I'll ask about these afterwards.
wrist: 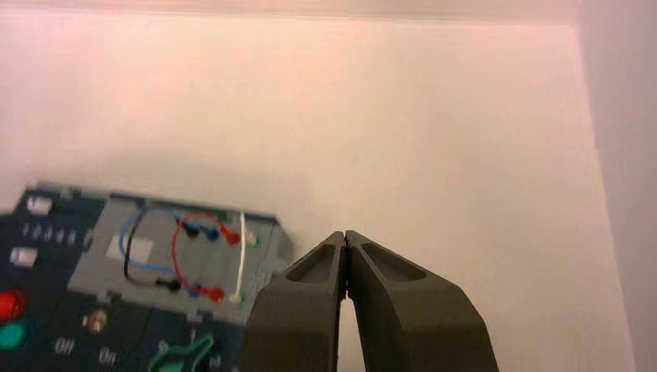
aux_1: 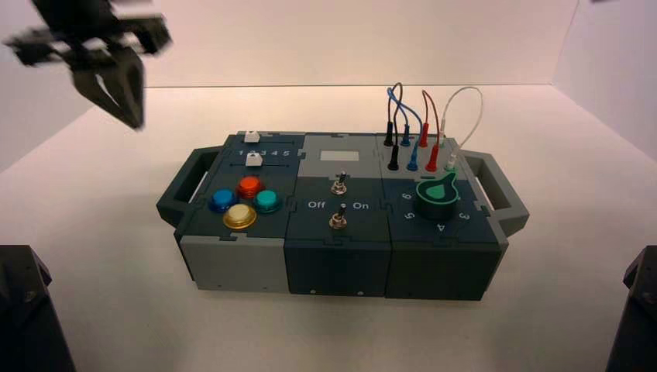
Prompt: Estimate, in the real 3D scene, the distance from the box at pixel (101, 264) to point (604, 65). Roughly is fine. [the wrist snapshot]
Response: It's about 68 centimeters.

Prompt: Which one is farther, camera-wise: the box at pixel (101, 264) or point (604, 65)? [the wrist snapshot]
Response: point (604, 65)

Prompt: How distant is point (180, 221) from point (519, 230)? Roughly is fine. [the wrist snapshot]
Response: It comes to 40 centimeters.

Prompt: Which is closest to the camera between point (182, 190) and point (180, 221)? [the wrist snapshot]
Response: It looks like point (180, 221) is nearer.

